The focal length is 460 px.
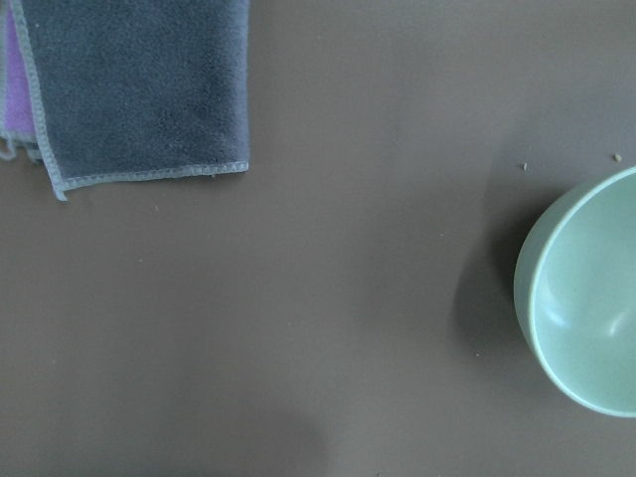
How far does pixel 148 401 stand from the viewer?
0.281m

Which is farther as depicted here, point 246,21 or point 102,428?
point 102,428

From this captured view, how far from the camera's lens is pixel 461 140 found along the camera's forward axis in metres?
0.264

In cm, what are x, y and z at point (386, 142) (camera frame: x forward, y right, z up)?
(26.1, 3.8, 5.4)

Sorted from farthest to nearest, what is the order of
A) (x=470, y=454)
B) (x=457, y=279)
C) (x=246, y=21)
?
(x=470, y=454), (x=457, y=279), (x=246, y=21)

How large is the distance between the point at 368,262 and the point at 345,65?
0.113 m

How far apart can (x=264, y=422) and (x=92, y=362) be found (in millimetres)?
110

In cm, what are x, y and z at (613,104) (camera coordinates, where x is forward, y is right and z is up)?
(26.6, 17.1, 7.7)

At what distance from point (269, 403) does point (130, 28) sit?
22.6 cm

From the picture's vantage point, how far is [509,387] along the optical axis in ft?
0.973

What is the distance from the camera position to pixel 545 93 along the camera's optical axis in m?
0.262

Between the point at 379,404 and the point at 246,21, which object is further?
the point at 379,404

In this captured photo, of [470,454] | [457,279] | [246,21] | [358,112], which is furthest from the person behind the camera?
[470,454]

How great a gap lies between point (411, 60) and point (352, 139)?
2.13 inches

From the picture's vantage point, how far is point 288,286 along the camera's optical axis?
274 millimetres

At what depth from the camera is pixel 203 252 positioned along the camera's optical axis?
0.874 ft

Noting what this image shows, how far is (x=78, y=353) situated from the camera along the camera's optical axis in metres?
0.273

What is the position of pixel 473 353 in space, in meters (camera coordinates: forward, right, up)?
(0.290, 0.097, -0.073)

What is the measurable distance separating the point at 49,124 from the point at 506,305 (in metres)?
0.280

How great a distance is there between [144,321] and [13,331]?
7.6 centimetres

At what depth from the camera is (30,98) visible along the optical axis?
0.774ft

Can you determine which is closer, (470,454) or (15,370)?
(15,370)

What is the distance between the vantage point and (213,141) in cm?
24.0
